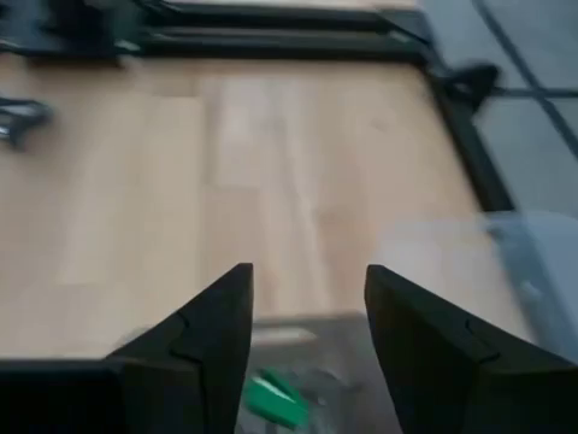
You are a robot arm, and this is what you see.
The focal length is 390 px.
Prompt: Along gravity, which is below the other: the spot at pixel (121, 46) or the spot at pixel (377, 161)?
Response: the spot at pixel (377, 161)

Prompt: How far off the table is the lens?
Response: roughly 0.265 m

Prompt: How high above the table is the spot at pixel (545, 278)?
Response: roughly 0.016 m

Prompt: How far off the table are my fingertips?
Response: roughly 0.164 m

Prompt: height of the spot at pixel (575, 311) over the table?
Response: roughly 0.016 m

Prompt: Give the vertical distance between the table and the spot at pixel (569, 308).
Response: roughly 0.016 m

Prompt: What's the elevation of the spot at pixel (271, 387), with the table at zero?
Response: roughly 0.021 m

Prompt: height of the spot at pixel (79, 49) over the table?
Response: roughly 0.019 m

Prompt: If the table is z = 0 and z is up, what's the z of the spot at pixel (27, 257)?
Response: roughly 0.000 m

